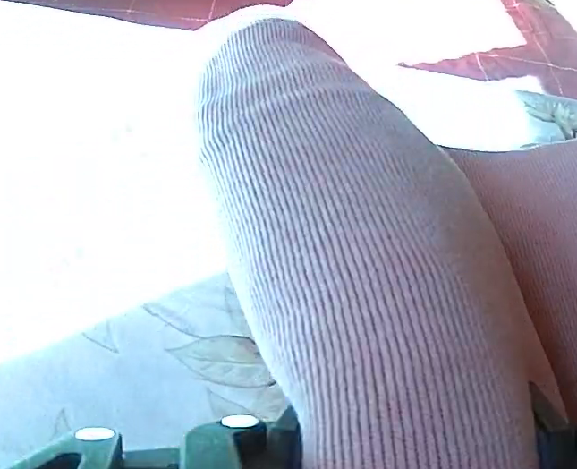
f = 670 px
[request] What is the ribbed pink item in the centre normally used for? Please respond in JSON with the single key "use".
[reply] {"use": "being worn on the body as clothing"}
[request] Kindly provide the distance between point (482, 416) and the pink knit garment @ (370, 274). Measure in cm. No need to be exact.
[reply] 4 cm
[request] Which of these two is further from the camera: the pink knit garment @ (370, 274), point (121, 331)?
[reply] Point (121, 331)
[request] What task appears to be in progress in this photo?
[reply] The gripper appears to be handling or arranging a piece of clothing.
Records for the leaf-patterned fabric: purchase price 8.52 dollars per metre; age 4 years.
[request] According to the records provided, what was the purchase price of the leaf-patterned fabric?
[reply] The purchase price of the leaf-patterned fabric was 8.52 dollars per metre.
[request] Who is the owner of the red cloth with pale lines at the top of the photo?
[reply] The photo does not show who owns the red cloth, so this cannot be determined.
